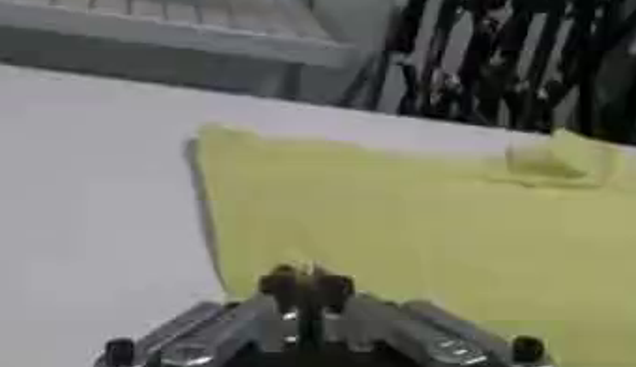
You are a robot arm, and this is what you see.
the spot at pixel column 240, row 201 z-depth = 363 mm
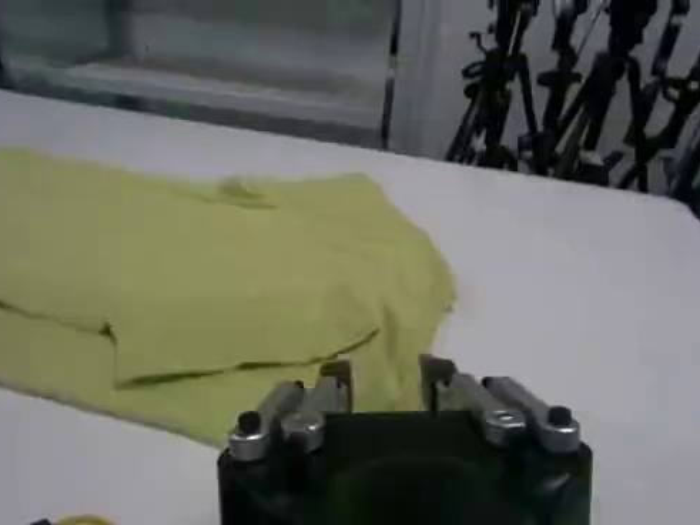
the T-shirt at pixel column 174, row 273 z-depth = 376 mm
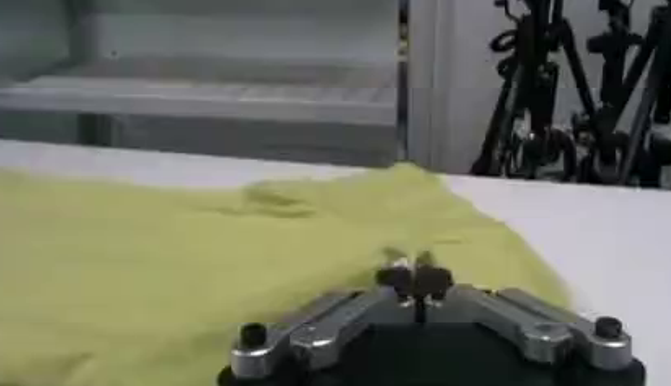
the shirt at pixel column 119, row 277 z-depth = 376 mm
